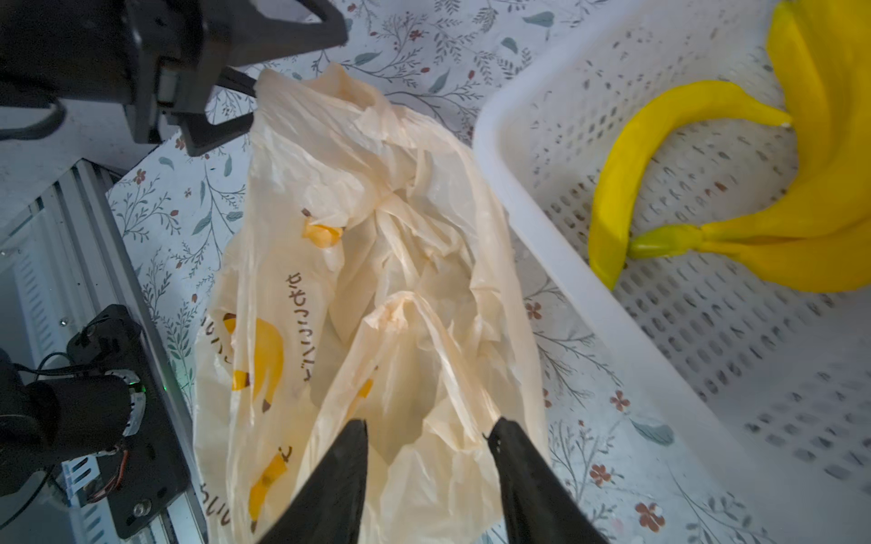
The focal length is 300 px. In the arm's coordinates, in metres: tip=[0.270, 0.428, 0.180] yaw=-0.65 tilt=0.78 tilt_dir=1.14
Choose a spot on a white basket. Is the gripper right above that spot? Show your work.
White basket: at (760, 391)
Spot straight below the gripper: (461, 408)
Offset right in the image: about 0.197 m
Offset up in the image: about 0.007 m
Image right, in the arm's axes = (cos(yaw), sin(yaw)) = (cos(-0.65), sin(-0.65)) = (0.796, -0.605)
Image up, in the arm's axes = (-sin(yaw), cos(yaw)) = (0.605, 0.796)
Move = offset right * image right + offset up * image up = 0.197 * (0.796, -0.605) + 0.007 * (0.605, 0.796) = (0.161, -0.114) m
Goal = tip + move = (0.270, 0.428) + (0.161, -0.114) = (0.431, 0.314) m
Length of the move = sqrt(0.161^2 + (-0.114)^2) = 0.197 m
Lined up (within 0.02 m)? 0.197 >= 0.02, so no
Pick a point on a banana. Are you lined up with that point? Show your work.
Banana: at (700, 100)
Spot straight below the gripper: (461, 408)
Offset right in the image: about 0.177 m
Offset up in the image: about 0.200 m
Image right, in the arm's axes = (cos(yaw), sin(yaw)) = (cos(-0.65), sin(-0.65)) = (0.796, -0.605)
Image up, in the arm's axes = (-sin(yaw), cos(yaw)) = (0.605, 0.796)
Move = offset right * image right + offset up * image up = 0.177 * (0.796, -0.605) + 0.200 * (0.605, 0.796) = (0.262, 0.052) m
Goal = tip + move = (0.270, 0.428) + (0.262, 0.052) = (0.532, 0.480) m
Length of the move = sqrt(0.262^2 + 0.052^2) = 0.267 m
Lined up (within 0.02 m)? 0.267 >= 0.02, so no
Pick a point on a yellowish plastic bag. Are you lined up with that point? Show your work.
Yellowish plastic bag: at (346, 189)
Spot straight below the gripper: (461, 408)
Offset right in the image: about -0.075 m
Offset up in the image: about 0.127 m
Image right, in the arm's axes = (cos(yaw), sin(yaw)) = (cos(-0.65), sin(-0.65)) = (0.796, -0.605)
Image up, in the arm's axes = (-sin(yaw), cos(yaw)) = (0.605, 0.796)
Move = offset right * image right + offset up * image up = -0.075 * (0.796, -0.605) + 0.127 * (0.605, 0.796) = (0.017, 0.146) m
Goal = tip + move = (0.270, 0.428) + (0.017, 0.146) = (0.287, 0.574) m
Length of the move = sqrt(0.017^2 + 0.146^2) = 0.147 m
Lined up (within 0.02 m)? 0.147 >= 0.02, so no
